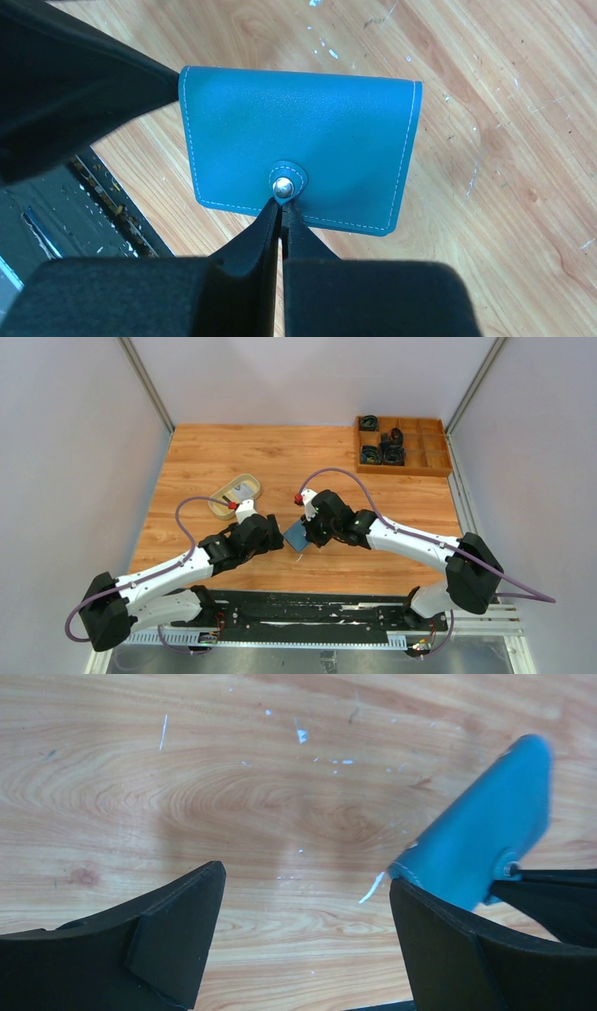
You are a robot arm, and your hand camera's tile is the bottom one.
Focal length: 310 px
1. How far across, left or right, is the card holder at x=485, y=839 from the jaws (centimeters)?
right: 9.5 centimeters
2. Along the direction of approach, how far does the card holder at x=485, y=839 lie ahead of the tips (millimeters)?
24 millimeters
